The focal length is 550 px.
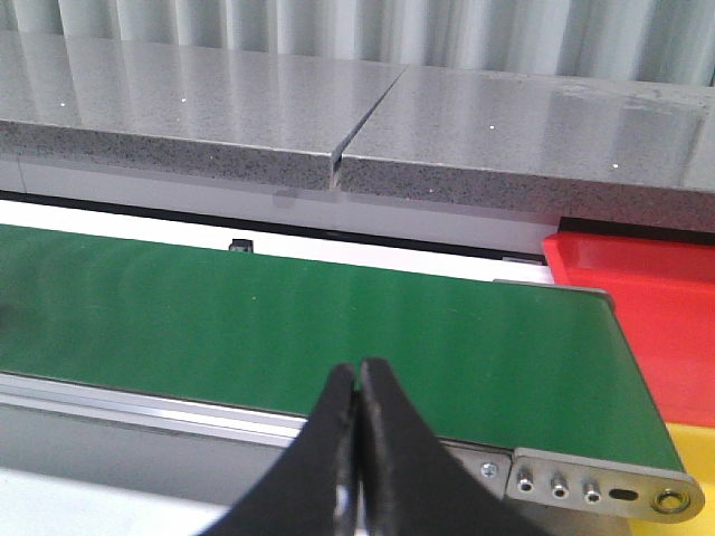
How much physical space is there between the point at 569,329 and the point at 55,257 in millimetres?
340

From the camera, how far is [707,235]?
1.670 ft

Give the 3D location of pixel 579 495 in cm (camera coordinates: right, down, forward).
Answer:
(9.8, 10.5, 24.2)

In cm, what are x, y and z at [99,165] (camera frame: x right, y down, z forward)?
(-27.2, -9.5, 59.3)

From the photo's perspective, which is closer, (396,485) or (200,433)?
(396,485)

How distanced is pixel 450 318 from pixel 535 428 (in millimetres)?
90

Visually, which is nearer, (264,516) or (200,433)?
(264,516)

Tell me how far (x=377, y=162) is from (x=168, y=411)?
32.3 cm

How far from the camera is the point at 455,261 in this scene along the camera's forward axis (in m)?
0.550

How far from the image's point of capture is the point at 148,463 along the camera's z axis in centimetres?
29.0

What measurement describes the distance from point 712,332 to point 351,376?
45.9cm

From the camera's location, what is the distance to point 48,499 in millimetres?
297

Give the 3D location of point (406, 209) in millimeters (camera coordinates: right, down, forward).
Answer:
(53, -46, 555)

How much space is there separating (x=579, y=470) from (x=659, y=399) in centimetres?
18.2

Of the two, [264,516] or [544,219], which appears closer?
[264,516]

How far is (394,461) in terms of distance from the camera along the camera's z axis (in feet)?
0.254

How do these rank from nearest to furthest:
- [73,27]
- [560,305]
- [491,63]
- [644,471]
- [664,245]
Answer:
1. [644,471]
2. [560,305]
3. [664,245]
4. [491,63]
5. [73,27]

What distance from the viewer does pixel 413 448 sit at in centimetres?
8.1

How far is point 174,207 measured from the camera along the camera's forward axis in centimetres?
60.6

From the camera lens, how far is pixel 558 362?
0.304 m

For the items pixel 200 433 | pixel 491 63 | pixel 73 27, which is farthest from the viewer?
pixel 73 27

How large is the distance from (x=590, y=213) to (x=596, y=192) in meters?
0.021

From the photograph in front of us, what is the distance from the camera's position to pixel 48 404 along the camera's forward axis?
28.0 centimetres
